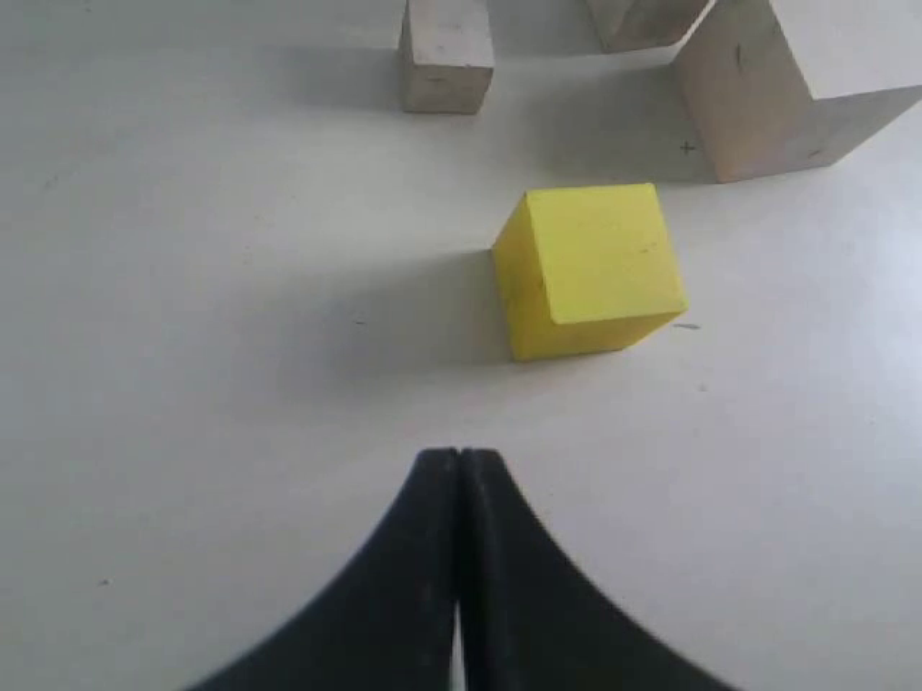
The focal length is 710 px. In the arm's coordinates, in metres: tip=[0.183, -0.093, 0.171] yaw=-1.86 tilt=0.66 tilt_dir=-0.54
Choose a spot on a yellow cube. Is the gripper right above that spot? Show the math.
Yellow cube: pixel (587, 267)
Where the gripper would land: (373, 511)
Gap right in the image ≈ 0.079 m
Gap up in the image ≈ 0.096 m
Image right, in the arm's axes = (cos(yaw), sin(yaw)) = (cos(-1.86), sin(-1.86)) = (-0.285, -0.958)
Image up, in the arm's axes = (-sin(yaw), cos(yaw)) = (0.958, -0.285)
Move = gap right × image right + gap up × image up = 0.079 × (-0.285, -0.958) + 0.096 × (0.958, -0.285) = (0.069, -0.103) m
New position = tip + move = (0.183, -0.093) + (0.069, -0.103) = (0.252, -0.196) m
Distance to move = √(0.069² + (-0.103)²) = 0.124 m
Lined up (within 0.02 m)? 0.124 ≥ 0.02, so no
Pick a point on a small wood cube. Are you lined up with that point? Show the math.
Small wood cube: pixel (788, 79)
Where the gripper would land: (373, 511)
Gap right in the image ≈ 0.178 m
Gap up in the image ≈ 0.192 m
Image right, in the arm's axes = (cos(yaw), sin(yaw)) = (cos(-1.86), sin(-1.86)) = (-0.285, -0.958)
Image up, in the arm's axes = (-sin(yaw), cos(yaw)) = (0.958, -0.285)
Move = gap right × image right + gap up × image up = 0.178 × (-0.285, -0.958) + 0.192 × (0.958, -0.285) = (0.133, -0.225) m
New position = tip + move = (0.183, -0.093) + (0.133, -0.225) = (0.316, -0.318) m
Distance to move = √(0.133² + (-0.225)²) = 0.261 m
Lined up (within 0.02 m)? 0.261 ≥ 0.02, so no
